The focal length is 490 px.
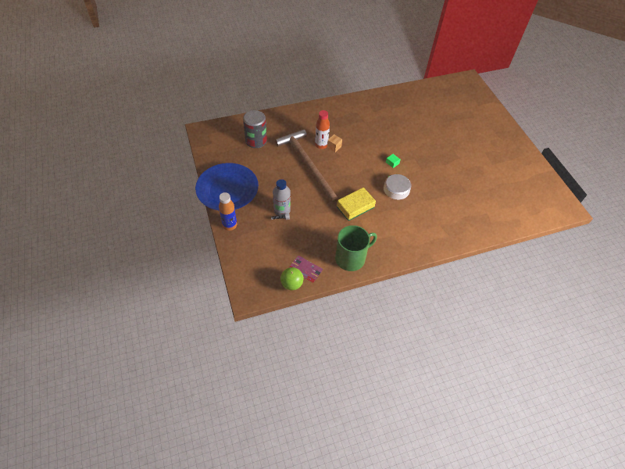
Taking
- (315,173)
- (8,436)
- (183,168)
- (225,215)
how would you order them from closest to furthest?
(225,215)
(315,173)
(8,436)
(183,168)

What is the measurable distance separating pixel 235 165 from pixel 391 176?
0.508 m

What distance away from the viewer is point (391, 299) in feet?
7.885

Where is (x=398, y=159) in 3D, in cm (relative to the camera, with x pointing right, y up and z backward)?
(28.9, 25.3, -163.0)

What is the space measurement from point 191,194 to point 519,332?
1.853 meters

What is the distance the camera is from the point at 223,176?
5.199 feet

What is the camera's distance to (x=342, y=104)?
1809 mm

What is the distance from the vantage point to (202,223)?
262.4cm

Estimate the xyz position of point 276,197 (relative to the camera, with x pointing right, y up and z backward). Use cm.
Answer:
(-10.5, 11.0, -143.5)

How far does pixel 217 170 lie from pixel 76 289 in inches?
49.26

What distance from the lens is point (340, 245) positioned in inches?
52.53

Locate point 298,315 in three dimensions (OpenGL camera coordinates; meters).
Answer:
(-0.070, -0.389, -2.338)

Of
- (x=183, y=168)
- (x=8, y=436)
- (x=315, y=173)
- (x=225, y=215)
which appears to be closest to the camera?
(x=225, y=215)

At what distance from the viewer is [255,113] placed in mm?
1605

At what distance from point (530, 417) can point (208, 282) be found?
159.1 cm

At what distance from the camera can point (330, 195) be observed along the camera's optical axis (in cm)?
153.3

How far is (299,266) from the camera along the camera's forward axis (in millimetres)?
1408

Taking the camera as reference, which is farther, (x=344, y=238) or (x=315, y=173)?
(x=315, y=173)

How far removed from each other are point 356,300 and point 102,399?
1220 millimetres

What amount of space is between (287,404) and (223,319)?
502 millimetres

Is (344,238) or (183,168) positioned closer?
(344,238)

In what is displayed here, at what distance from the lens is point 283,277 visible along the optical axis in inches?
52.39
